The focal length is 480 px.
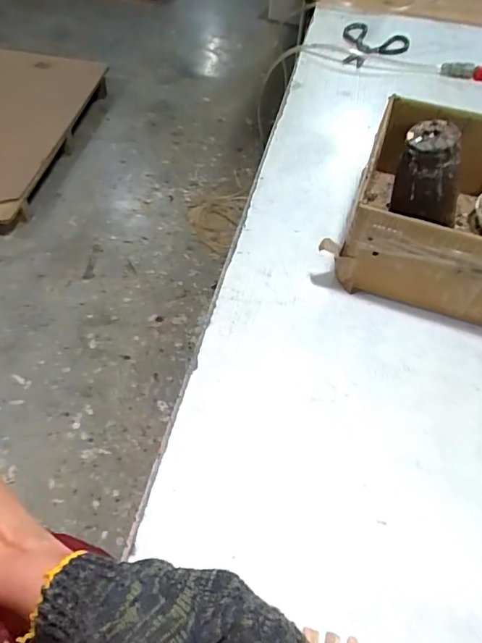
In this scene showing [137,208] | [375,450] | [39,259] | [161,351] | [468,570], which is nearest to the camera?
[468,570]

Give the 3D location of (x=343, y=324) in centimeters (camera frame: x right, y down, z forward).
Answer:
(12.4, 0.3, 57.7)

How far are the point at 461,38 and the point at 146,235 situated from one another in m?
1.196

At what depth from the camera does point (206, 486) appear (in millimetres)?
465

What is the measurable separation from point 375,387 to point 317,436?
93mm

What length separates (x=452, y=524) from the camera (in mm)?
452

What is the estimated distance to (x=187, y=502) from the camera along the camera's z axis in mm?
455

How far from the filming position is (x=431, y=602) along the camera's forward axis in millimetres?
416

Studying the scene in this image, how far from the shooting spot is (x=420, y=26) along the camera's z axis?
3.659 ft

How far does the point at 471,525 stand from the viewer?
0.452 meters

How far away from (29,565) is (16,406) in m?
1.274

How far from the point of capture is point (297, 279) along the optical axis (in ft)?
2.055

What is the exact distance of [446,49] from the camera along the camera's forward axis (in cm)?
106.1

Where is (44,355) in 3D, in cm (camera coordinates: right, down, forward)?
(-62.3, 10.9, 150.7)

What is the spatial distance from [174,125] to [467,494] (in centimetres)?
236.6

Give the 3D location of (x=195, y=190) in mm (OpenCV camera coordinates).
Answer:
(-195, -556, 2012)

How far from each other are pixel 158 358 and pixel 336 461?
3.600 feet

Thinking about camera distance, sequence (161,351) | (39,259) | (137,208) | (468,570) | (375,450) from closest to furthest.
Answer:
(468,570) → (375,450) → (161,351) → (39,259) → (137,208)

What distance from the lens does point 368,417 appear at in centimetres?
51.4

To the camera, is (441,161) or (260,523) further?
(441,161)

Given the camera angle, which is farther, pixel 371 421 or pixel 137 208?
pixel 137 208

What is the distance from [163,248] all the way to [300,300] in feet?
4.189

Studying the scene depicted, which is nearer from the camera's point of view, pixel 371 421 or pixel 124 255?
pixel 371 421
